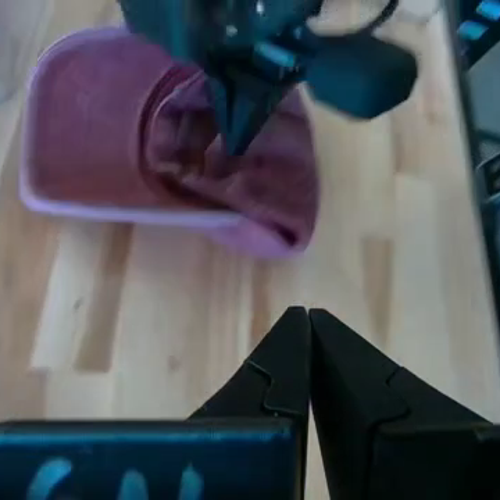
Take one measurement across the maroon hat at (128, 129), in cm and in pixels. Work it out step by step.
Actual span ≈ 19.9 cm
Opposite edges: (27, 109), (314, 166)
Span in pixels = √((314 − 27)² + (166 − 109)²) = 293 px
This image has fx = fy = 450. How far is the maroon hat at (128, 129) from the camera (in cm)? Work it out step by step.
Distance = focal length × actual span / span in pixels = 450 × 19.9 / 293 = 30.6 cm
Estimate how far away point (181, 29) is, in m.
0.201
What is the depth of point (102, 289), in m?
0.295
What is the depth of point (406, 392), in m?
0.066
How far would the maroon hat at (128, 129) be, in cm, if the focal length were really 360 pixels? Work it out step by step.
Distance = focal length × actual span / span in pixels = 360 × 19.9 / 293 = 24.5 cm
